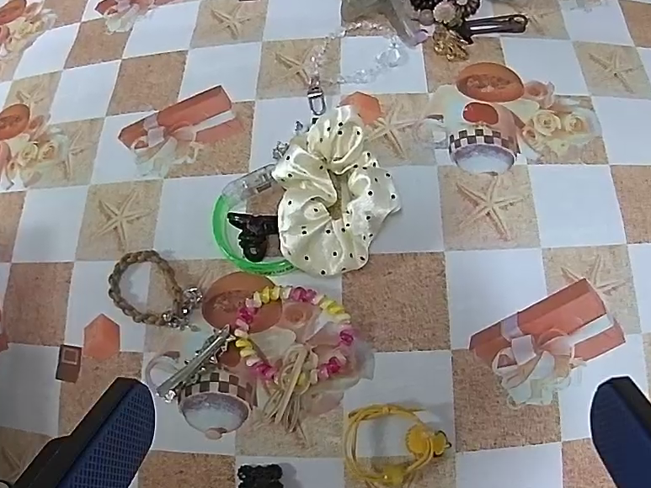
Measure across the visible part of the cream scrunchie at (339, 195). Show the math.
Real span ≈ 6.9 cm
Opposite edges: (278, 222), (383, 169)
Span in the image = √((383 - 278)² + (222 - 169)²) = 118 px
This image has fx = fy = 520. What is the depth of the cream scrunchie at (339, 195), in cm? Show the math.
Depth = focal length · real span / span in the image = 520 · 6.9 / 118 = 30.4 cm
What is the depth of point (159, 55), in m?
0.40
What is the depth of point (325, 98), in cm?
37.9
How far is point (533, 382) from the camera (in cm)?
30.0
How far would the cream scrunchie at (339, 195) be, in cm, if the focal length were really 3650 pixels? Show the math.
Depth = focal length · real span / span in the image = 3650 · 6.9 / 118 = 213.4 cm
